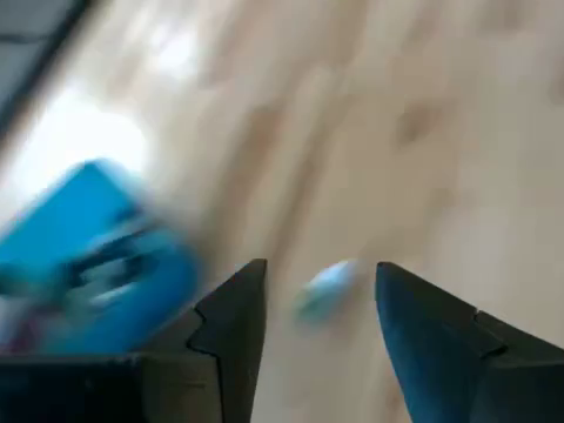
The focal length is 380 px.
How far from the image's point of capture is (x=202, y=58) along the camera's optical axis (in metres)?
0.428

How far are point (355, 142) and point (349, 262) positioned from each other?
10.4cm

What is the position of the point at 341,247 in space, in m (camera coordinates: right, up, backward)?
(0.045, -0.027, -0.285)

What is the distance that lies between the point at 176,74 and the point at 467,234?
13.57 inches

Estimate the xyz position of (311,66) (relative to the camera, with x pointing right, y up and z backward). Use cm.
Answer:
(2.9, 14.1, -37.0)

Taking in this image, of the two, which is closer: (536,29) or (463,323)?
(463,323)

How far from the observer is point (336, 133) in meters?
0.328

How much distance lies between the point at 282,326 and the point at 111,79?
1.220 ft

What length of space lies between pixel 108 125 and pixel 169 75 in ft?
0.289

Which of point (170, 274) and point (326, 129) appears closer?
point (170, 274)

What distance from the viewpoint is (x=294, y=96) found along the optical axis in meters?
0.361

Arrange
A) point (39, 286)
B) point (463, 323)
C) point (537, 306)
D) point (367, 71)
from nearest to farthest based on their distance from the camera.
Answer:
point (463, 323), point (537, 306), point (39, 286), point (367, 71)

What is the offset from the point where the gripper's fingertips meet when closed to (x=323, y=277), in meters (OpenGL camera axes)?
(0.017, -0.029, -0.170)

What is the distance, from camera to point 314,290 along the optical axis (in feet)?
0.911

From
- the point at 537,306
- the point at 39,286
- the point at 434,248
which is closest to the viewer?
the point at 537,306

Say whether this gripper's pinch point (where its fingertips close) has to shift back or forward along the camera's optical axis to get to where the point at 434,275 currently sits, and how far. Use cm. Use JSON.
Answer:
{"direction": "forward", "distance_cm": 14.6}

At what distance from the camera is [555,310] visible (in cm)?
22.4

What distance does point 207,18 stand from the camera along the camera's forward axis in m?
0.455

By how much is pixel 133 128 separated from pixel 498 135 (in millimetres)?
353

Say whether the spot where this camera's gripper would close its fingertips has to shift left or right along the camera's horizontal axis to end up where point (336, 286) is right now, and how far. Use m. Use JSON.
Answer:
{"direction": "right", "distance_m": 0.026}

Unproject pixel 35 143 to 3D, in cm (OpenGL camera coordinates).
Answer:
(-29.4, 8.0, -46.0)

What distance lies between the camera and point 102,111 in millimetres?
445

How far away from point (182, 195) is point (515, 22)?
330mm

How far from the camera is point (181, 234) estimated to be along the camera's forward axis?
33.7 centimetres

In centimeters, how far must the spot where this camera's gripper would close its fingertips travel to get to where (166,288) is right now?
17.7

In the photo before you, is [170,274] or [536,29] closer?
[170,274]

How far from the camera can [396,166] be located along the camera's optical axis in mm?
297
